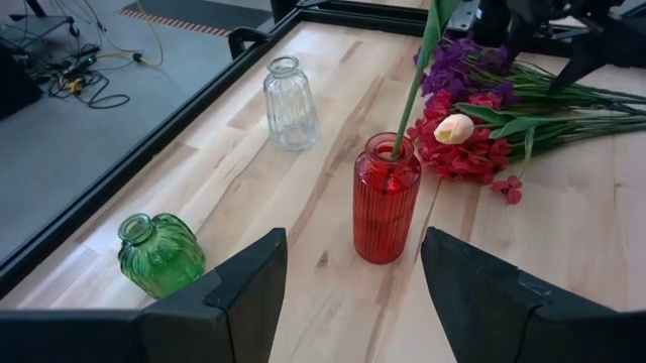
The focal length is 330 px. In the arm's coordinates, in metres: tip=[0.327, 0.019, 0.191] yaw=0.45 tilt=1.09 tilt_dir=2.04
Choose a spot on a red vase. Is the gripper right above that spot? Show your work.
Red vase: pixel (387, 177)
Spot straight below the gripper: below the picture
Error right in the picture ≈ 0.030 m
Error up in the picture ≈ 0.102 m
Picture right, in the arm's axes = (cos(yaw), sin(yaw)) = (cos(0.45), sin(0.45)) = (0.900, 0.435)
Picture up, in the arm's axes = (-sin(yaw), cos(yaw)) = (-0.435, 0.900)
Move = error right × picture right + error up × picture up = 0.030 × (0.900, 0.435) + 0.102 × (-0.435, 0.900) = (-0.017, 0.105) m
Target = tip + move = (0.327, 0.019) + (-0.017, 0.105) = (0.310, 0.124) m
Length of the move = √((-0.017)² + 0.105²) = 0.106 m
Lined up (within 0.02 m)? 0.106 ≥ 0.02, so no
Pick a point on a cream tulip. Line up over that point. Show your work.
Cream tulip: pixel (454, 130)
Spot straight below the gripper: below the picture
Error right in the picture ≈ 0.117 m
Error up in the picture ≈ 0.208 m
Picture right, in the arm's axes = (cos(yaw), sin(yaw)) = (cos(0.45), sin(0.45)) = (0.900, 0.435)
Picture up, in the arm's axes = (-sin(yaw), cos(yaw)) = (-0.435, 0.900)
Move = error right × picture right + error up × picture up = 0.117 × (0.900, 0.435) + 0.208 × (-0.435, 0.900) = (0.015, 0.238) m
Target = tip + move = (0.327, 0.019) + (0.015, 0.238) = (0.342, 0.257) m
Length of the move = √(0.015² + 0.238²) = 0.238 m
Lined up to begin with (within 0.02 m)? 0.238 ≥ 0.02, so no
